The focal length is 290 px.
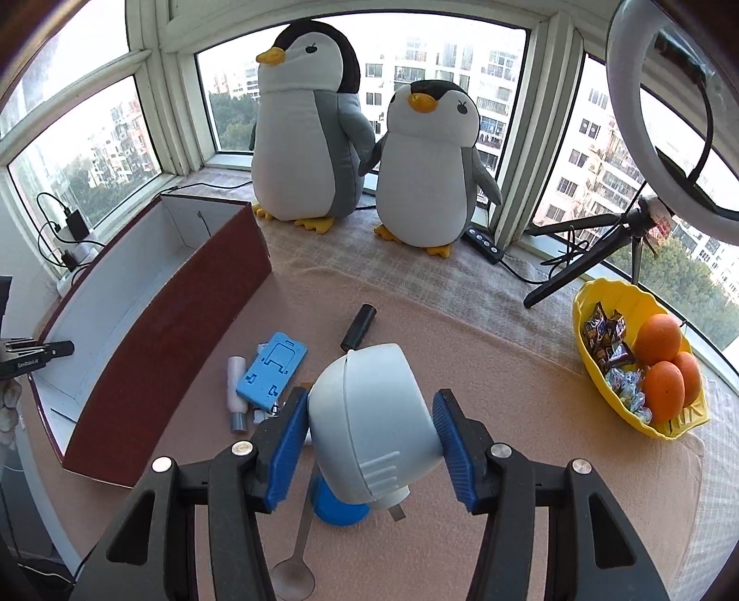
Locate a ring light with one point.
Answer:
(633, 120)

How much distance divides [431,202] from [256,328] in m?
0.238

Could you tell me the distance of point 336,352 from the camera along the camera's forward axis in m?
0.276

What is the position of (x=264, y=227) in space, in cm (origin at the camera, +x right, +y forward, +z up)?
(-16.0, 39.2, 14.1)

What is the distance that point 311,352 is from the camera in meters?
0.276

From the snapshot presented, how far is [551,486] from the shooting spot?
0.194 ft

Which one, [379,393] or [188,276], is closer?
[379,393]

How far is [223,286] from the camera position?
26.0 centimetres

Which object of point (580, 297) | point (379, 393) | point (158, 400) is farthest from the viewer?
point (580, 297)

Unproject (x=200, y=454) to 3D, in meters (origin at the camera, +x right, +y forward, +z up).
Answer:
(-0.160, 0.210, -0.125)

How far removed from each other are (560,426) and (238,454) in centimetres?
28.8

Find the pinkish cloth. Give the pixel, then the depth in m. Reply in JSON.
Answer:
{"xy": [508, 393], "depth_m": 0.251}

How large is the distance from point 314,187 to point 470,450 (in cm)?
35.5

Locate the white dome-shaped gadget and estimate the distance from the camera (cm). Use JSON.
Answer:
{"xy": [372, 423], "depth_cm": 9.1}

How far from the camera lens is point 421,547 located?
0.174m

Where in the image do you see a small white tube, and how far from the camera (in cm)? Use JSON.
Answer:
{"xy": [237, 393], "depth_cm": 22.7}

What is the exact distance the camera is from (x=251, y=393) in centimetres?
22.6

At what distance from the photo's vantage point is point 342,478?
90mm

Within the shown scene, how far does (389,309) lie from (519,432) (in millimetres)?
185

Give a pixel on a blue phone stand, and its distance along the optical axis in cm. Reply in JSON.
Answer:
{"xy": [273, 372], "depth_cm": 24.6}

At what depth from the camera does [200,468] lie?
0.219ft

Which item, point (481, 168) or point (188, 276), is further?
point (481, 168)

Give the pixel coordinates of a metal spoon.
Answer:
[295, 566]
